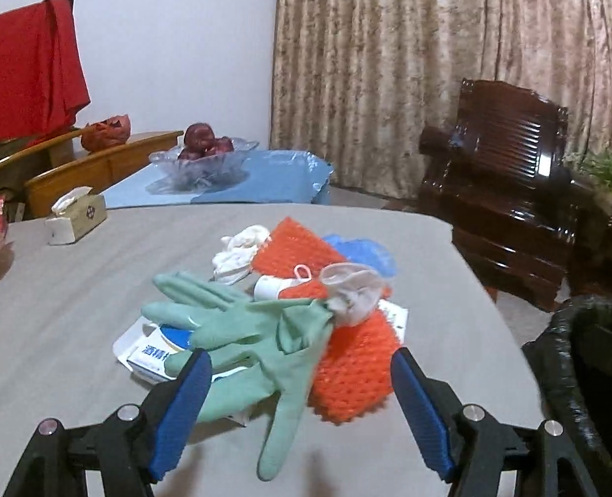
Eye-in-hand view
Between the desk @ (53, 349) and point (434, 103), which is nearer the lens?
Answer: the desk @ (53, 349)
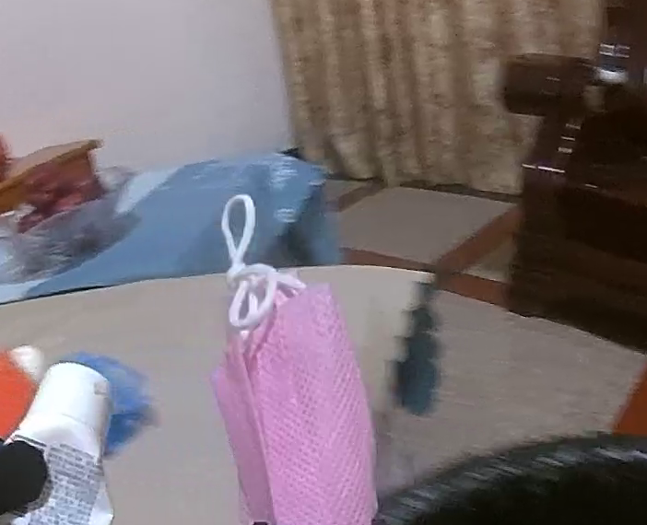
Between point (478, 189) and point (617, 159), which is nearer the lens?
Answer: point (617, 159)
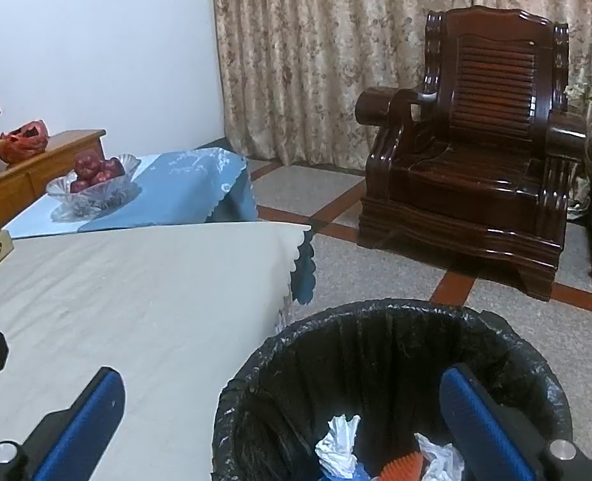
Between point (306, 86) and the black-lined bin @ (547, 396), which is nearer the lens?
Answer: the black-lined bin @ (547, 396)
